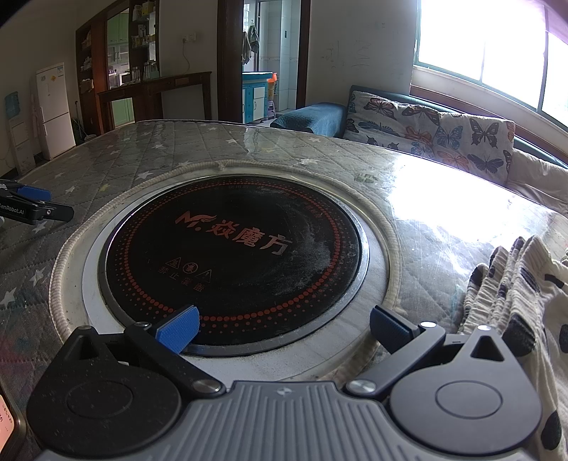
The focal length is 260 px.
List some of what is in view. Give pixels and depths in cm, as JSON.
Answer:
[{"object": "round black cooktop", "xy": [231, 262], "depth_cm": 18.1}]

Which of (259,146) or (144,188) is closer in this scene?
(144,188)

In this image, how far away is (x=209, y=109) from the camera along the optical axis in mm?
2319

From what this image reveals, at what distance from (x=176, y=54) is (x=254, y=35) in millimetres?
1512

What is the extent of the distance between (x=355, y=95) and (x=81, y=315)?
1.90m

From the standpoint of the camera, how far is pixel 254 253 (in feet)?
0.63

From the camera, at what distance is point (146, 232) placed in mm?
214

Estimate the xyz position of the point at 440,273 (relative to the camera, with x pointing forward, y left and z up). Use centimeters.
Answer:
(20.1, -13.2, -2.3)

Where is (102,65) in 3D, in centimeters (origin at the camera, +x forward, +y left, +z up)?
(271.1, 311.0, 304.5)

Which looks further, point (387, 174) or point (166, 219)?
point (387, 174)

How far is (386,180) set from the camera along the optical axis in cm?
34.3

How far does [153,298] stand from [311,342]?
0.10m

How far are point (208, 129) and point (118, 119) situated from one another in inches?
163.34

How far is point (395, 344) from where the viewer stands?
10.0 centimetres

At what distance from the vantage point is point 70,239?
0.21 meters

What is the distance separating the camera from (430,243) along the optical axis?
0.770 feet

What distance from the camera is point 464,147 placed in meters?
1.33

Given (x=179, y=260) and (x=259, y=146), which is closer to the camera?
(x=179, y=260)
